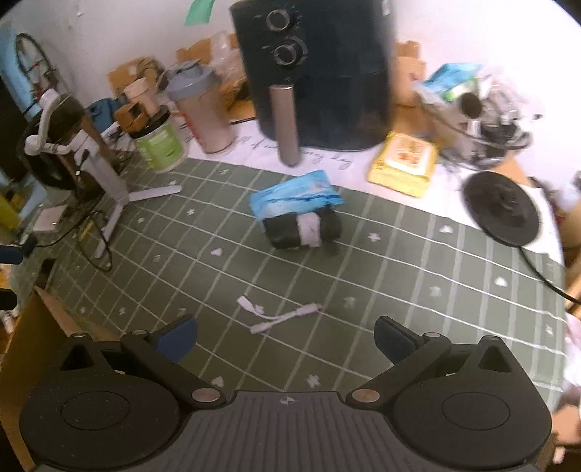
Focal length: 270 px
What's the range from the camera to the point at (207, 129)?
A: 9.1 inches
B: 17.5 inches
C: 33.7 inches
B: 17.5 inches
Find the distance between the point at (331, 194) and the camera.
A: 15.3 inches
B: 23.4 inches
A: 15.3 inches
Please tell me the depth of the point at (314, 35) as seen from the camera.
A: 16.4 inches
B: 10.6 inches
B: 10.6 inches
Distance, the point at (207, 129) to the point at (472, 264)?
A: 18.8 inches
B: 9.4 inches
A: 18.8 inches
